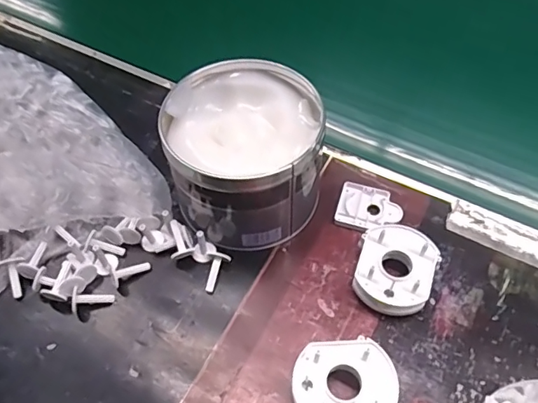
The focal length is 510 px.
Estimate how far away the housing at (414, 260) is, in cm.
40.9
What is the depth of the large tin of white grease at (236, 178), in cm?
43.3
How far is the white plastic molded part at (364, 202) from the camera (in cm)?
45.5
